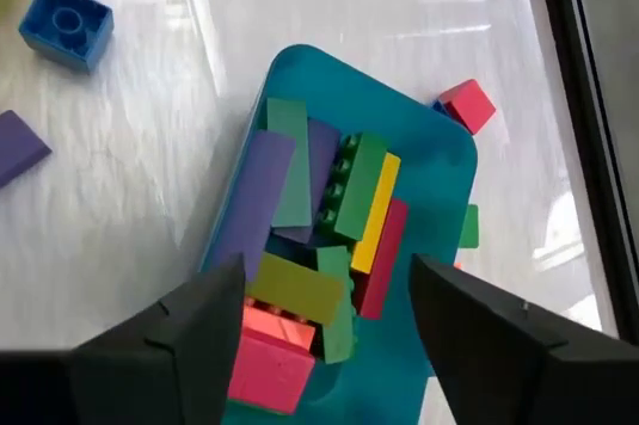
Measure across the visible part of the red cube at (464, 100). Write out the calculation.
True size ~ 3.4 cm
Endpoints: (454, 86), (484, 125)
Apparent size = sqrt((484 - 454)**2 + (125 - 86)**2) = 49 px
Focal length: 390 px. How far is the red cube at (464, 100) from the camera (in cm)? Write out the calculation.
Depth = focal length * true size / apparent size = 390 * 3.4 / 49 = 27.1 cm
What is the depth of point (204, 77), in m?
0.236
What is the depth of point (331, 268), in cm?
21.6
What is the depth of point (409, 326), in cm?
21.5
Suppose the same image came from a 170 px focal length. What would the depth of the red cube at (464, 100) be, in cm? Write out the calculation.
Depth = focal length * true size / apparent size = 170 * 3.4 / 49 = 11.8 cm
